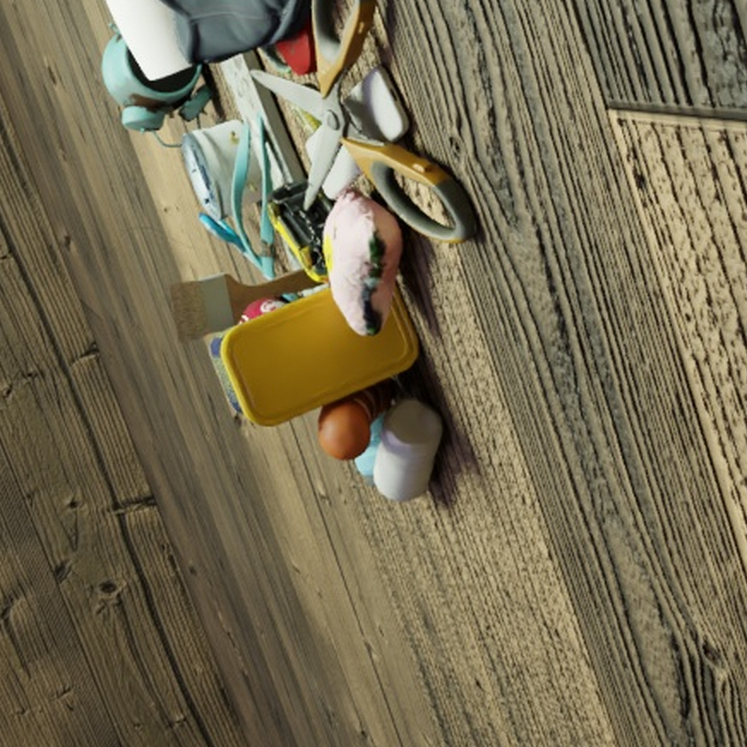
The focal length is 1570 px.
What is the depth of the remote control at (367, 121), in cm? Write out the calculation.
Edges: (310, 181), (401, 100)
Actual size across the line of sight: about 8.1 cm
Apparent size = sqrt((401 - 310)^2 + (181 - 100)^2) = 122 px
Distance from the camera = focal length * actual size / apparent size = 1570 * 8.1 / 122 = 104.2 cm
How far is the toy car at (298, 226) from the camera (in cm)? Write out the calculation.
Edges: (275, 190), (327, 278)
Actual size across the line of sight: about 7.7 cm
Apparent size = sqrt((327 - 275)^2 + (278 - 190)^2) = 102 px
Distance from the camera = focal length * actual size / apparent size = 1570 * 7.7 / 102 = 118.5 cm
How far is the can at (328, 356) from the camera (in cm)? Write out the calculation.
Edges: (223, 384), (408, 309)
Actual size across the line of sight: about 14.8 cm
Apparent size = sqrt((408 - 223)^2 + (384 - 309)^2) = 200 px
Distance from the camera = focal length * actual size / apparent size = 1570 * 14.8 / 200 = 116.2 cm
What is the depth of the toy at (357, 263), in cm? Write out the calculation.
Edges: (362, 193), (362, 335)
Actual size across the line of sight: about 9.8 cm
Apparent size = 335 - 193 = 142 px
Distance from the camera = focal length * actual size / apparent size = 1570 * 9.8 / 142 = 108.4 cm
